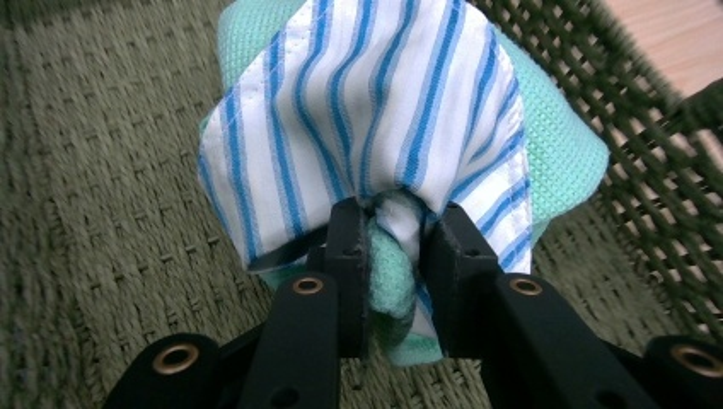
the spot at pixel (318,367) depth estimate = 2 inches
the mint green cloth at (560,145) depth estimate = 5 inches
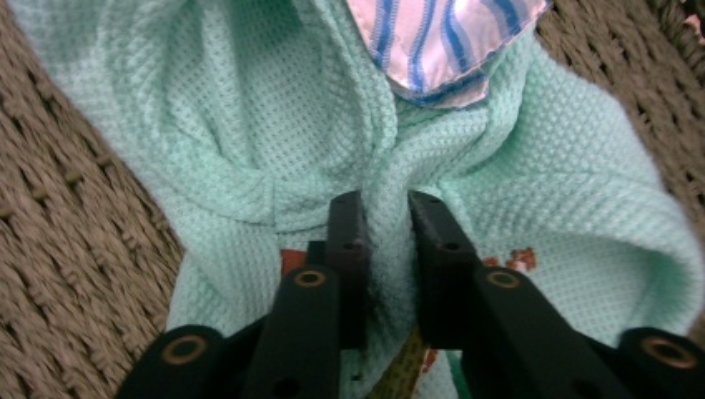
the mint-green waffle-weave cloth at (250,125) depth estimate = 4 inches
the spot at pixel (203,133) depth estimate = 4 inches
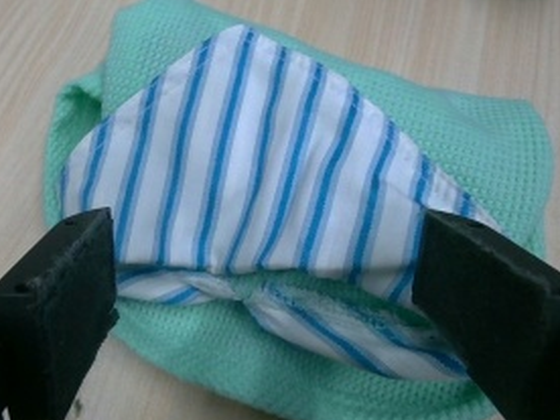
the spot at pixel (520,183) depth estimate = 6 inches
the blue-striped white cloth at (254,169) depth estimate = 5 inches
